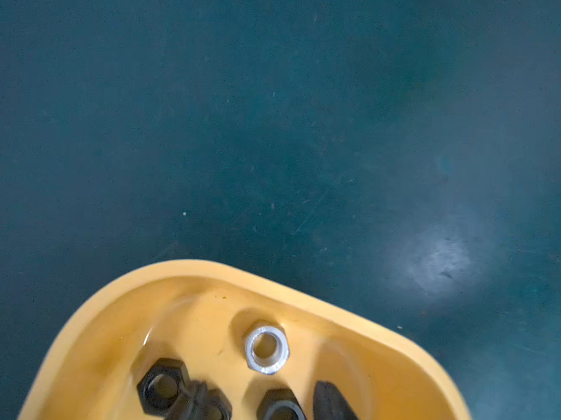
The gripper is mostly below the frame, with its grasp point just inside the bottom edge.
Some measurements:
**how far do the fingers have to go forward to get to the shiny silver nut at pixel <267, 344>**
~0.055 meters

**vertical offset of the black nut at pixel <281, 417> from the tool axis in the tool frame?**
0.064 meters down

**How much does the wrist need to advance for the fingertips to be even with the black nut at pixel <281, 417>?**
~0.035 meters

**Compute the lateral displacement of the black nut at pixel <281, 417> from the center of the fingertips.**
0.011 meters right

